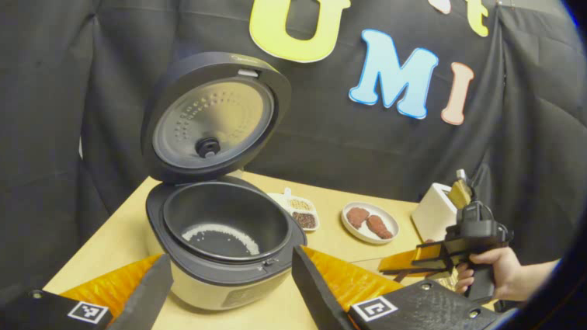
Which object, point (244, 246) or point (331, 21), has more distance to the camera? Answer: point (331, 21)
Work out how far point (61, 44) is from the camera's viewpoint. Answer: 41.1cm
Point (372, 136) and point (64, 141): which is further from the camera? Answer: point (372, 136)
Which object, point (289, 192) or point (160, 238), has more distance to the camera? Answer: point (289, 192)
